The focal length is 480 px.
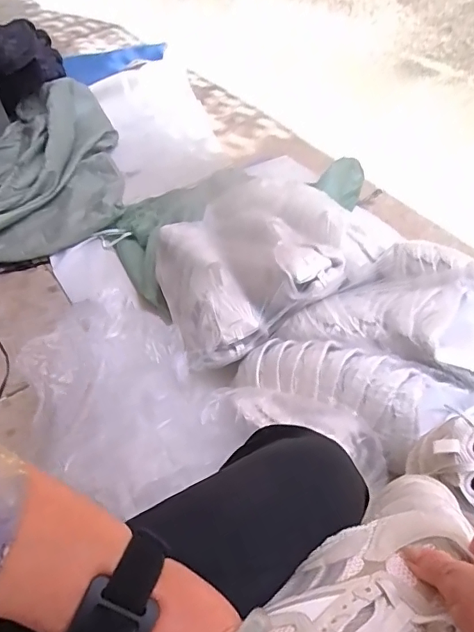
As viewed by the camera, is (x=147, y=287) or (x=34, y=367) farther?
(x=147, y=287)

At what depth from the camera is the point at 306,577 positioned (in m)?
0.35

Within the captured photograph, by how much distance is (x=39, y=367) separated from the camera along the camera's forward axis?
0.72 metres

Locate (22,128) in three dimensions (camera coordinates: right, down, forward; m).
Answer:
(-0.698, -0.612, 1.567)

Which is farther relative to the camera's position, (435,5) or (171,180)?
(435,5)

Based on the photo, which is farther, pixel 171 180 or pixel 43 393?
pixel 171 180

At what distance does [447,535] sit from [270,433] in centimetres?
18.0

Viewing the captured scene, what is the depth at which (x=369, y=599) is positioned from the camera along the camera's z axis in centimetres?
32.2

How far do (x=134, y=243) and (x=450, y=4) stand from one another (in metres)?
2.10

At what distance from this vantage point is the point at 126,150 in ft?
5.12

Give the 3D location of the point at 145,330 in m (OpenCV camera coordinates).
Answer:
(-0.181, 0.028, 0.950)

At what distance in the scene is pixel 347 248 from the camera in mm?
945

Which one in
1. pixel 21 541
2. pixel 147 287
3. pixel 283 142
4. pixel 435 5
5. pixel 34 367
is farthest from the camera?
pixel 435 5

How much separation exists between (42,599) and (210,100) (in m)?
1.80

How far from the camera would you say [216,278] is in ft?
2.97

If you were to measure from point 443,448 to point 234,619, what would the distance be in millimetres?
406

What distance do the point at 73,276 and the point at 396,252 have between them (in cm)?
78.7

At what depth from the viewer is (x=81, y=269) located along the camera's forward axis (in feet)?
4.06

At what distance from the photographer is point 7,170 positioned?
1.40m

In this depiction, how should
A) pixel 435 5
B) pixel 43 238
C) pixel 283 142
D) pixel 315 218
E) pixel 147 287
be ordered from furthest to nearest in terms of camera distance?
pixel 435 5, pixel 283 142, pixel 43 238, pixel 147 287, pixel 315 218

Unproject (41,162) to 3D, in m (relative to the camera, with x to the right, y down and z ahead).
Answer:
(-0.574, -0.452, 1.411)

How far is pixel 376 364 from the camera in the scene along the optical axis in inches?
30.34

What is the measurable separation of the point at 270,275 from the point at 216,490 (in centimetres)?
53.2
